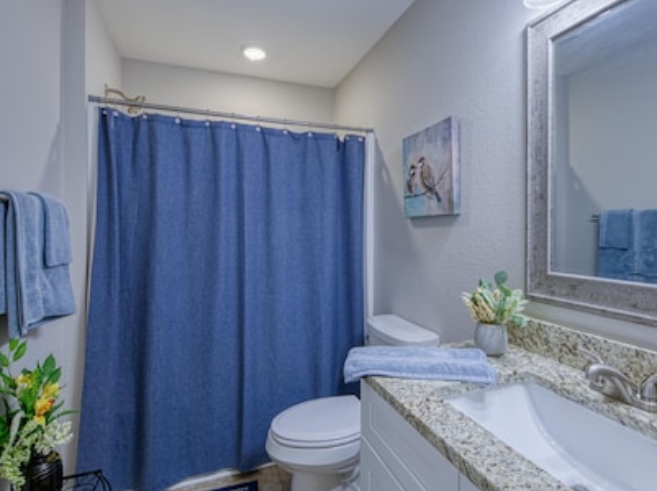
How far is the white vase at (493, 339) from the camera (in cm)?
112.2
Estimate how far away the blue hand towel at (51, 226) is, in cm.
118.7
